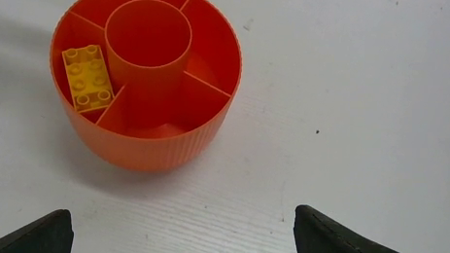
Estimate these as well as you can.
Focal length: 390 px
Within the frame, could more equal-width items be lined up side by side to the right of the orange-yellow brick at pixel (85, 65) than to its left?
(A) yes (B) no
A

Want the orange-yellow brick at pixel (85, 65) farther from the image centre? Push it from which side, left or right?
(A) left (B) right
B

